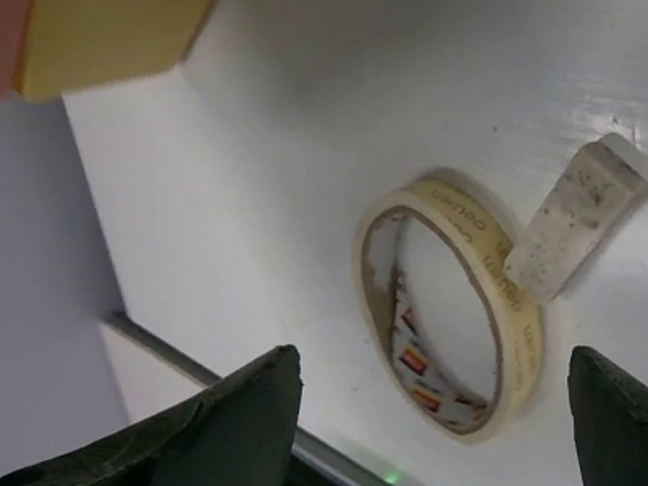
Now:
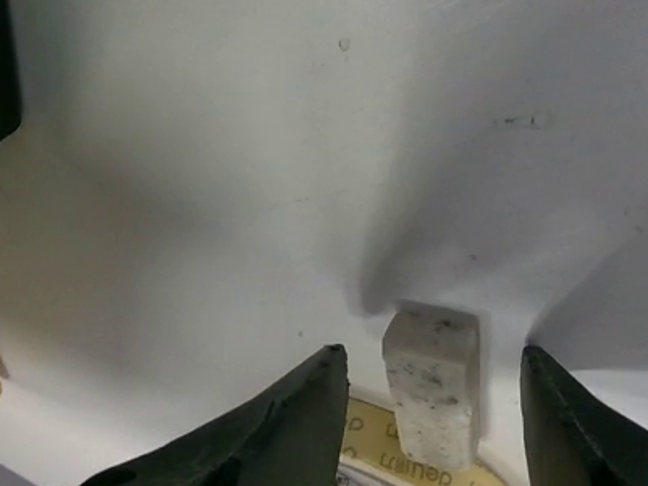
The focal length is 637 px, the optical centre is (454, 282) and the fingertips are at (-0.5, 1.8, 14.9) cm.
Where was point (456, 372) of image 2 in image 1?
[620, 198]
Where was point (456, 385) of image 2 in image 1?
[610, 211]
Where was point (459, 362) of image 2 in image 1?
[630, 190]
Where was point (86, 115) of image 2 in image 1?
out of view
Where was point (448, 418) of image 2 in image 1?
[574, 241]
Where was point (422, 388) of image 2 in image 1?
[579, 202]
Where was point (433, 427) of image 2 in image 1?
[555, 245]
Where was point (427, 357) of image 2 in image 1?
[609, 174]
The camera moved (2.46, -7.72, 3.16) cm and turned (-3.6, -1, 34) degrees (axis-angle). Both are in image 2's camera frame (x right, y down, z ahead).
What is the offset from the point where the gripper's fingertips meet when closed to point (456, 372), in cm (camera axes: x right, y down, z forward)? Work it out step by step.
Same point in image 1: (620, 198)
Lens distortion: small
Without the rotation = (620, 198) rotated by (3.6, 1, -34) degrees = (545, 75)
Disparity in y = 75 - 372 = -297 px
Pixels from centre = 75 - 282 = -207 px
Depth = (focal length · move down - pixels from centre · move ahead) / disparity = (637 · (-7.72) - (-207) · 3.16) / (-297) = (-4917.64 - (-654.12)) / (-297) = -4263.52 / (-297) = 14.4 cm
Right of the camera = (x - centre x) · depth / focal length = (456 - 454) · 14.4 / 637 = 0.0 cm
Down from the camera = (y - centre y) · depth / focal length = (372 - 282) · 14.4 / 637 = 2.0 cm
From the fingertips = (right, down, depth) - fingertips = (0.0, 2.0, 14.4) - (-0.5, 1.8, 14.9) = (0.5, 0.2, -0.5) cm
Would closing now pinch that exact spot? yes
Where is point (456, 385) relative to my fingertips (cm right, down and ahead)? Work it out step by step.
Same point in image 1: (610, 211)
Lens distortion: small
Without the rotation = (610, 211) rotated by (3.6, 1, -34) degrees = (544, 92)
Disparity in y = 92 - 385 = -293 px
Pixels from centre = 92 - 282 = -190 px
Depth = (focal length · move down - pixels from centre · move ahead) / disparity = (637 · (-7.72) - (-190) · 3.16) / (-293) = (-4917.64 - (-600.4)) / (-293) = -4317.24 / (-293) = 14.7 cm
Right of the camera = (x - centre x) · depth / focal length = (456 - 454) · 14.7 / 637 = 0.0 cm
Down from the camera = (y - centre y) · depth / focal length = (385 - 282) · 14.7 / 637 = 2.4 cm
From the fingertips = (right, down, depth) - fingertips = (0.0, 2.4, 14.7) - (-0.5, 1.8, 14.9) = (0.5, 0.6, -0.2) cm
Would closing now pinch that exact spot? yes
